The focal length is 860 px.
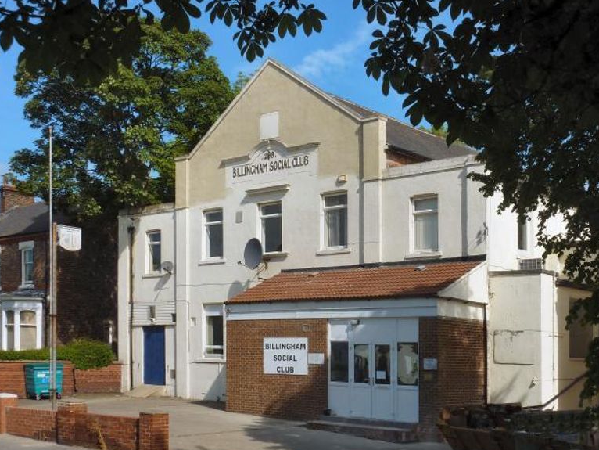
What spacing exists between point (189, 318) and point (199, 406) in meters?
3.42

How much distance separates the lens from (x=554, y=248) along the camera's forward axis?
37.7 feet

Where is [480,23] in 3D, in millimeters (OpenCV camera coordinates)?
(1598, -1781, 7594)

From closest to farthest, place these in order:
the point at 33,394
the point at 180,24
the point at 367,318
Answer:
the point at 180,24, the point at 367,318, the point at 33,394

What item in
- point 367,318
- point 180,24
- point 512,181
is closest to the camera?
point 180,24

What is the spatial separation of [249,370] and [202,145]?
7882mm

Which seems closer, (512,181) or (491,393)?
(512,181)

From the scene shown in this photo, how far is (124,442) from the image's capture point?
49.2 feet

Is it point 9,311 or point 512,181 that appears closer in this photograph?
point 512,181

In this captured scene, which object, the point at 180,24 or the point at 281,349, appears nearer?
the point at 180,24

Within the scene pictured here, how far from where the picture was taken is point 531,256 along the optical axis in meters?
22.1

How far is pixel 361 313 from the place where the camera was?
19989 millimetres

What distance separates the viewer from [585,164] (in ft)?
31.6

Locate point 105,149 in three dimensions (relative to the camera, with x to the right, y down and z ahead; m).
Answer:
(-6.50, -2.51, 28.77)

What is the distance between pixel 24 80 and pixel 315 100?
11780mm

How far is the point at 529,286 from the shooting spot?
20.3 m

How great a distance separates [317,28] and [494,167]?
10.8 feet

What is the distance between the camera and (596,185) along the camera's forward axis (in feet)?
32.8

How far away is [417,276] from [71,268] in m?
17.7

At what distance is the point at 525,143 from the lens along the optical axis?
10476 mm

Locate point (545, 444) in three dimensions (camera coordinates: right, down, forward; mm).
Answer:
(3444, 3066, 12020)

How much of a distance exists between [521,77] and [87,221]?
91.2 ft

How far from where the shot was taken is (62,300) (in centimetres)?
3338
